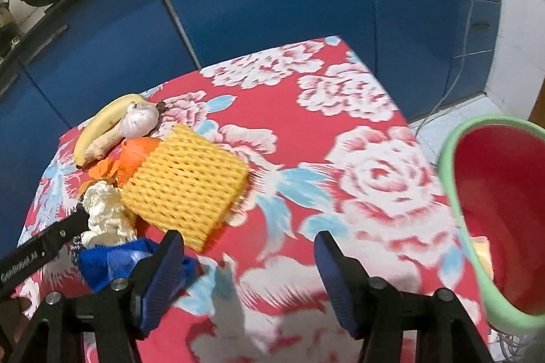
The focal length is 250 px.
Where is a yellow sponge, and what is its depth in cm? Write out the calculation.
Location: (188, 181)
Opposite edges: (156, 226), (214, 143)
Size in the image = sqrt((214 - 156)^2 + (226 - 143)^2) = 101 px
Actual size: about 7.9 cm
Distance from the camera = focal length * actual size / size in the image = 250 * 7.9 / 101 = 19.6 cm
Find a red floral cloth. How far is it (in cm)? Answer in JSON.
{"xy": [253, 346], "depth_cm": 12.5}
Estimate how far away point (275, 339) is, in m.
0.12
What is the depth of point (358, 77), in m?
0.25
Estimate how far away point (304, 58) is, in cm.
30.4
